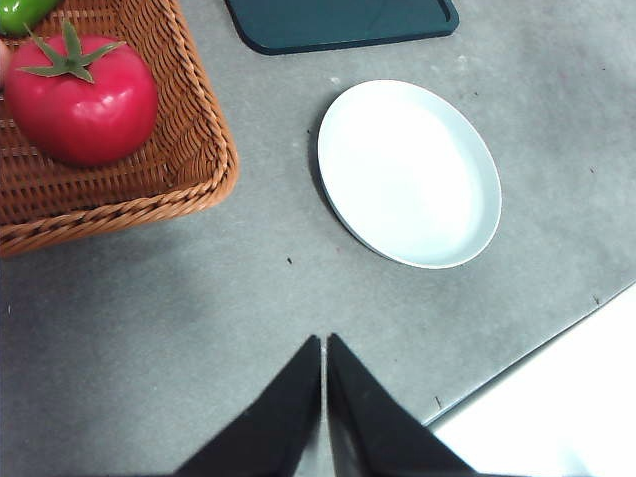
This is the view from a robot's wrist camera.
Query: Ranking the red tomato seen at (82, 97) and the dark flat tray seen at (343, 20) by distance from the camera, which comes out farther?
Result: dark flat tray
Query: Work out how far the brown wicker basket seen at (198, 148) is from the camera's viewpoint. Measure in centimetres. Just the number.
Result: 30.7
Query: What is the distance between the camera and the pale grey plate seen at (408, 173) in centimetres? Just the number.
Result: 42.3
Query: I'm wondering how far the dark flat tray seen at (343, 20) is from the brown wicker basket seen at (198, 148). Measure in centimetres. Just the number.
Result: 24.5
Query: How far would I have to move to get from the spot at pixel (550, 382) to the red tomato seen at (82, 97) in a straight line in centimetres? Just the number.
Result: 42.0
Query: camera distance: the spot at pixel (33, 380) less than the spot at pixel (550, 382)? Write 1 for yes and 0 for no.
Result: 1
